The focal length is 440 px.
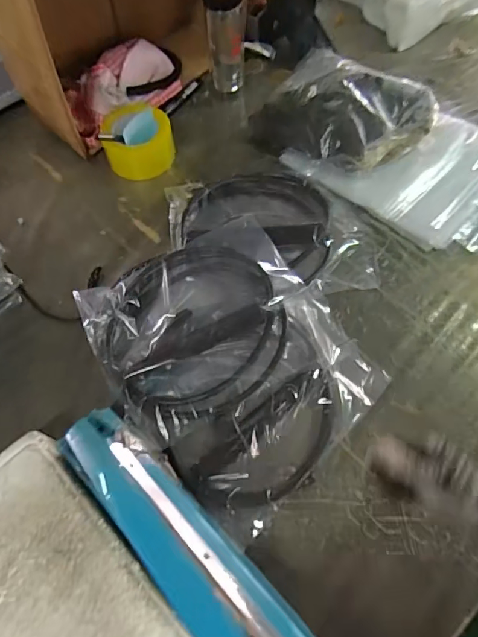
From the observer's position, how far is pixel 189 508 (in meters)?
0.476

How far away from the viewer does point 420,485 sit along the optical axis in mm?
374

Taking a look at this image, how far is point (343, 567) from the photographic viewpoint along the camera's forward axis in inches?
19.00

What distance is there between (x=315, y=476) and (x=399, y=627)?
6.60 inches

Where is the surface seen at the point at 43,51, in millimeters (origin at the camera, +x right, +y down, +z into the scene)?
(-259, -354, 582)

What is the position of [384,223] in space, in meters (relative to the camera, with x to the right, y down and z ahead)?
(0.230, -0.150, 0.691)

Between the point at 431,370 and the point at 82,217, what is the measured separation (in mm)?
583

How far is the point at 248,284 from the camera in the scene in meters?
0.617

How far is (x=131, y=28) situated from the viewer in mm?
843

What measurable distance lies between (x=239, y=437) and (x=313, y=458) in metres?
0.095

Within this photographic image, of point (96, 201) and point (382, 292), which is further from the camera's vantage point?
point (96, 201)

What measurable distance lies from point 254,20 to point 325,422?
30.19 inches

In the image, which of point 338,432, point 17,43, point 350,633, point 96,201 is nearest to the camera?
point 350,633

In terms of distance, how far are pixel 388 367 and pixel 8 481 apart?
482mm

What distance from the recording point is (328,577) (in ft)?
1.567

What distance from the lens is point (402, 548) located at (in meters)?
0.494

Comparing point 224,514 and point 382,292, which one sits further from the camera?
point 382,292

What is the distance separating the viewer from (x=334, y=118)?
707 millimetres

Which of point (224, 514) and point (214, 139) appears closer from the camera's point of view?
point (224, 514)

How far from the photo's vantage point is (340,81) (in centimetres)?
72.8

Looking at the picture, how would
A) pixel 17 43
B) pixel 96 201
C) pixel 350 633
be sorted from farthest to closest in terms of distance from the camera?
pixel 96 201
pixel 17 43
pixel 350 633

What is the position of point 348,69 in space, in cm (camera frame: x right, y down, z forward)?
(18.3, -41.7, 73.3)

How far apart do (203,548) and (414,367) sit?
349 mm
